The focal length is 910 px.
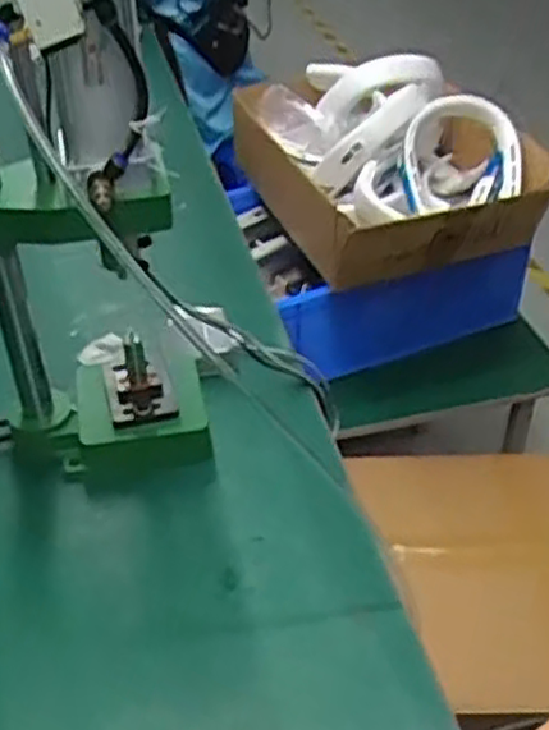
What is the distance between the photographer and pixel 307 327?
4.442ft

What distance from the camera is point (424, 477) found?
1295 millimetres

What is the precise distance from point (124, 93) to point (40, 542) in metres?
0.40

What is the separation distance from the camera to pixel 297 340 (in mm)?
1384

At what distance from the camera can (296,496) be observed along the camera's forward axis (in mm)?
869

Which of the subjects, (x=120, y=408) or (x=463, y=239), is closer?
(x=120, y=408)

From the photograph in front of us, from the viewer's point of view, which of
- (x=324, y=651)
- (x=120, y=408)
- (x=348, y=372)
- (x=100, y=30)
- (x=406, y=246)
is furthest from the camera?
(x=348, y=372)

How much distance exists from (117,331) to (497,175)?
66.1 cm

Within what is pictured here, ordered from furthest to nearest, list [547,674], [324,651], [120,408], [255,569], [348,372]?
[348,372]
[547,674]
[120,408]
[255,569]
[324,651]

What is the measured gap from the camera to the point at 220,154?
2.16m

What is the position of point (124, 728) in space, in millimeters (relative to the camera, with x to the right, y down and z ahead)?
(-116, 282, 689)

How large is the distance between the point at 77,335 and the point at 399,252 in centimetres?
45.6

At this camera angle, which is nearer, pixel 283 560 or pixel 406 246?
pixel 283 560

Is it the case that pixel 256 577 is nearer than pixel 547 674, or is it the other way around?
pixel 256 577

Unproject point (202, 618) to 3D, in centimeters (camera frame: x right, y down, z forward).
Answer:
(-6.1, 21.7, 76.8)

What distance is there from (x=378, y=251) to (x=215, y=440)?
452mm

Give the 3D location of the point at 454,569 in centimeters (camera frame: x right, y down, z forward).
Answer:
(20.9, 23.8, 106.3)

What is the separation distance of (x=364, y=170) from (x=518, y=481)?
50.3cm

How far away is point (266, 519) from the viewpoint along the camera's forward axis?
856 millimetres

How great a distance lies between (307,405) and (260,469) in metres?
0.10

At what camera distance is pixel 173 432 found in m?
0.89

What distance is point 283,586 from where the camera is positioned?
0.79 m

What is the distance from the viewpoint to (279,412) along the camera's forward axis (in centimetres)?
95.0
